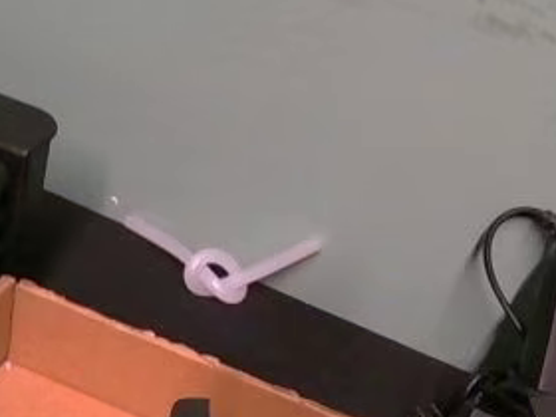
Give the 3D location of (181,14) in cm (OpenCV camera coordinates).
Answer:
(-4.1, -8.3, 33.7)

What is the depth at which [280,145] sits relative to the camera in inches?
13.79

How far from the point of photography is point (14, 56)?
38.0 centimetres

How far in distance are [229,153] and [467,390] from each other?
0.486ft

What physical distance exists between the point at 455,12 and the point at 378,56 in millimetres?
36

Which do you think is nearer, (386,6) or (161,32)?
(386,6)

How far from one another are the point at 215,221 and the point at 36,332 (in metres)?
0.11

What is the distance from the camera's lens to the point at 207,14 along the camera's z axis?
0.33 meters

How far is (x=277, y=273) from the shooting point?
15.22 inches

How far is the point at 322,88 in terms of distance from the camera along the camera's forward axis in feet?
1.08

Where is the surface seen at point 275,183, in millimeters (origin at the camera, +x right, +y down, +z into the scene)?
(-1, -12, 361)

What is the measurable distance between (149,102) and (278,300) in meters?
0.11

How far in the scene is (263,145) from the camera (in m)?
0.35

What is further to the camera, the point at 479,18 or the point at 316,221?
the point at 316,221

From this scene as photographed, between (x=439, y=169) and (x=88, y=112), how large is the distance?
17.0cm

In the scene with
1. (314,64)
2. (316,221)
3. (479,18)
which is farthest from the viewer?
(316,221)

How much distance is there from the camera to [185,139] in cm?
36.8

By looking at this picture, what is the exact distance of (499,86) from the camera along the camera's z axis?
301 mm

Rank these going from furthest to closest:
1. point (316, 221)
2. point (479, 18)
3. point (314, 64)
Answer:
point (316, 221), point (314, 64), point (479, 18)

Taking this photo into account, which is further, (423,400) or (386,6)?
(423,400)

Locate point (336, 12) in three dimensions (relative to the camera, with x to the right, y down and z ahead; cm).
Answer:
(2.4, -7.9, 31.2)

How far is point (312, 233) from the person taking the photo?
14.44 inches
